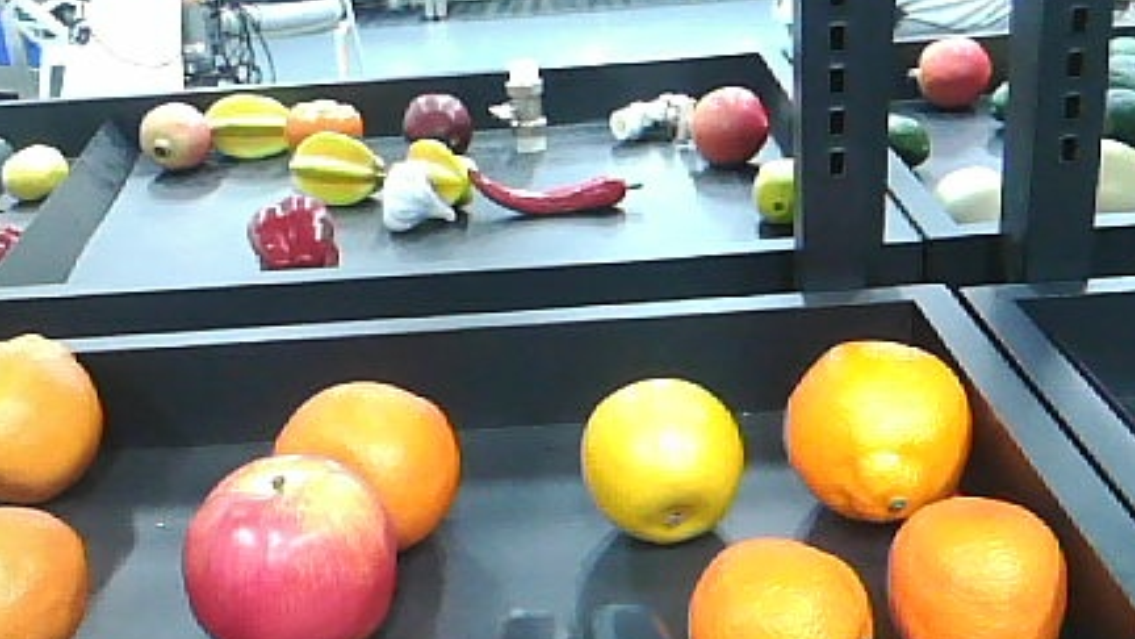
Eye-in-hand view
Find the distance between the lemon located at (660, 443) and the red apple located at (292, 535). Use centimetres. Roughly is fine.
19 cm or so.

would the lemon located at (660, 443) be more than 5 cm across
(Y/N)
Y

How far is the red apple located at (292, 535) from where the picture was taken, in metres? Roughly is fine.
0.56 m, roughly.

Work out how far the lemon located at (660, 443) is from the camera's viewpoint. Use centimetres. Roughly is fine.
The lemon located at (660, 443) sits about 64 cm away.

